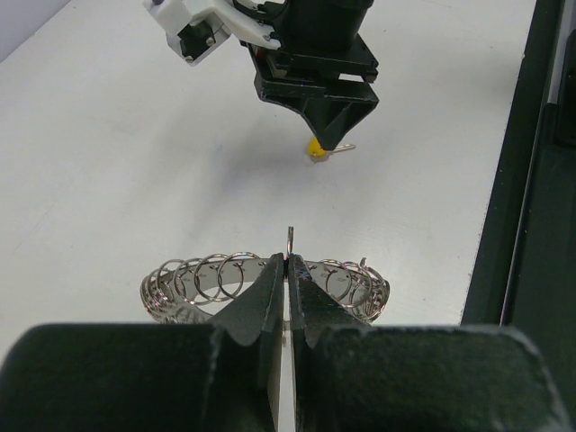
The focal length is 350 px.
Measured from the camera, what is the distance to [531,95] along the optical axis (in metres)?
0.426

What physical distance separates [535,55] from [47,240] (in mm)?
636

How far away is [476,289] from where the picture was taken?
32.6 centimetres

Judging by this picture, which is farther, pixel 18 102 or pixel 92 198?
pixel 18 102

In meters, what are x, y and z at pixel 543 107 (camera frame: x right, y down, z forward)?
(0.301, -0.136, 0.415)

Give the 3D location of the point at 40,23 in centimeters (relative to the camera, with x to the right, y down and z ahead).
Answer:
(-40.1, -31.7, 56.2)

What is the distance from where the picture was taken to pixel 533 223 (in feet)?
1.141

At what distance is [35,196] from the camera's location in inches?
16.13

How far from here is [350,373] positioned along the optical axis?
3.1 cm

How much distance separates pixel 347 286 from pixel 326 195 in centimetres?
20.9

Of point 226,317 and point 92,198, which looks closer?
point 226,317

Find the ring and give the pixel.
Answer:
(216, 280)

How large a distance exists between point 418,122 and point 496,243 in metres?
0.164

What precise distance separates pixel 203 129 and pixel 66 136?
0.182 meters

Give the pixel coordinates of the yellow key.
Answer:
(314, 149)

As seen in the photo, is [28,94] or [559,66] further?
[28,94]

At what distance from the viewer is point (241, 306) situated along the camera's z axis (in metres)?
0.091

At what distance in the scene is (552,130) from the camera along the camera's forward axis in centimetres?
39.5

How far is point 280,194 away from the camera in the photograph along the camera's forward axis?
38.5 centimetres
